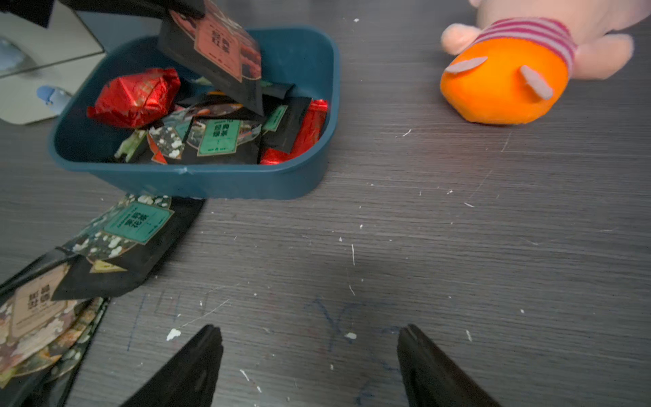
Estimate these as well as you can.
L/R offset to the black tea bag at (218, 50): Left: 78 mm.
the black tea bag at (218, 50) distance from lens: 179 mm.
